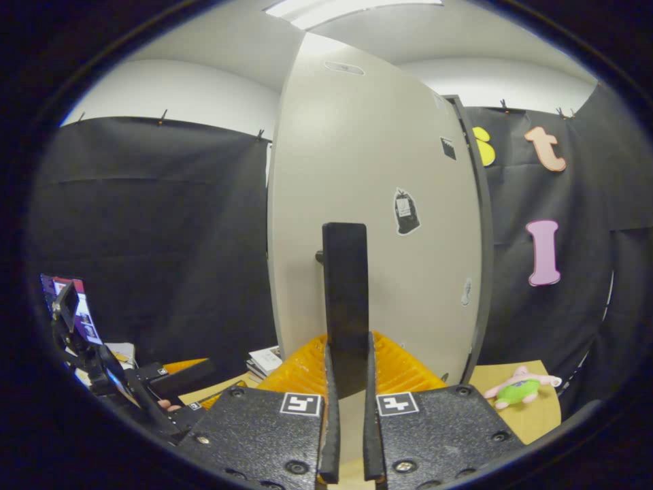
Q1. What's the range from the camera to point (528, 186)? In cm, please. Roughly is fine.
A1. The camera is separated from point (528, 186) by 56 centimeters.

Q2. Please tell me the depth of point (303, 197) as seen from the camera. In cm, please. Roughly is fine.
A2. The range from the camera to point (303, 197) is 15 centimeters.

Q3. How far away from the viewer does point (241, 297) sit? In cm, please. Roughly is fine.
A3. The distance from the camera to point (241, 297) is 106 centimeters.

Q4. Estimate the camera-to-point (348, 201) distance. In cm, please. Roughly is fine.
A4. Point (348, 201) appears at a camera distance of 17 centimeters.

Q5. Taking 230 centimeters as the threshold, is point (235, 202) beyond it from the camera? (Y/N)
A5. N

